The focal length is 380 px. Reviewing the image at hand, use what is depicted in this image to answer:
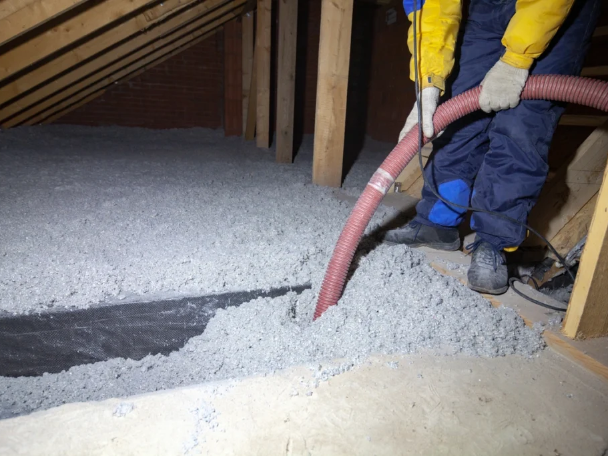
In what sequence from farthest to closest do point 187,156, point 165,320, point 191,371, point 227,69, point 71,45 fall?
point 227,69 > point 187,156 > point 71,45 > point 165,320 > point 191,371

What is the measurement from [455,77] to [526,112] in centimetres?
35

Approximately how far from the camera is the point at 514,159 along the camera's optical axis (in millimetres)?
1199

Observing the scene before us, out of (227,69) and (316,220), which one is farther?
(227,69)

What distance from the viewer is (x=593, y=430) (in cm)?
74

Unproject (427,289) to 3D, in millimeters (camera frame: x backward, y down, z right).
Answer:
(-1160, 187, 377)

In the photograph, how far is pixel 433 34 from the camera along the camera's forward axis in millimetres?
1177

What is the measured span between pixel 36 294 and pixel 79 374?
0.31 m

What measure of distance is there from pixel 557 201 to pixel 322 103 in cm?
133

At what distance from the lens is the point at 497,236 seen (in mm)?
1270

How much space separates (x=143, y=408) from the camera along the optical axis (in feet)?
2.50

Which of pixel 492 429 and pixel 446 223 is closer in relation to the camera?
pixel 492 429

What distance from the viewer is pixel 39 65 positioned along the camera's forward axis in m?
2.76

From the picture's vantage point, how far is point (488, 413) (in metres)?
0.77

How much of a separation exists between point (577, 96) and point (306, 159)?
8.71 feet

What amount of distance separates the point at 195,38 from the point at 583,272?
539cm

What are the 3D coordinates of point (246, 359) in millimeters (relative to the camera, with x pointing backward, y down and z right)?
(-949, 323, -140)

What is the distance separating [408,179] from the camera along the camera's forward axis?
2.28 m

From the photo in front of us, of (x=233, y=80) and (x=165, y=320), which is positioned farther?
(x=233, y=80)

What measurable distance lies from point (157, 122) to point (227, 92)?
1.09 m

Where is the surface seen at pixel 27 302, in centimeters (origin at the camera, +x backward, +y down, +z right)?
(-110, 21, -78)

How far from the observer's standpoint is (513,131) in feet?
3.86

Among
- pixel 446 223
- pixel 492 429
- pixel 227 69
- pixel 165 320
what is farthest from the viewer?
pixel 227 69
